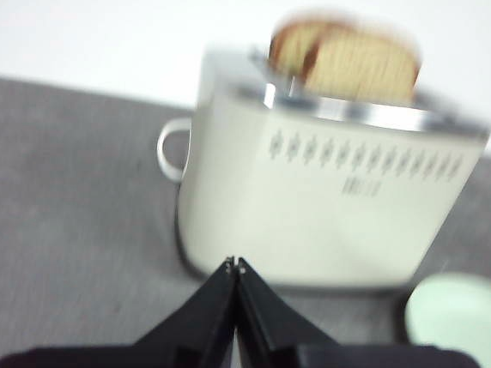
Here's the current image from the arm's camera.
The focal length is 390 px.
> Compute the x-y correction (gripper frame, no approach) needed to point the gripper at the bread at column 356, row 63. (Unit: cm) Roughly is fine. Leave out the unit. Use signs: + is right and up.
(+10, +6)
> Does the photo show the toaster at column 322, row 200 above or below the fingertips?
above
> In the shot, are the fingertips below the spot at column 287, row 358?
no
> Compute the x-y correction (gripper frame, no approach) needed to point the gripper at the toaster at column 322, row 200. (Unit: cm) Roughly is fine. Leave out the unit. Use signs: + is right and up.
(+7, -4)
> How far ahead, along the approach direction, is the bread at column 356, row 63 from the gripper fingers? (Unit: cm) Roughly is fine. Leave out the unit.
22
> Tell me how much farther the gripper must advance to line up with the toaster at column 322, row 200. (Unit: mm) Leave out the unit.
177
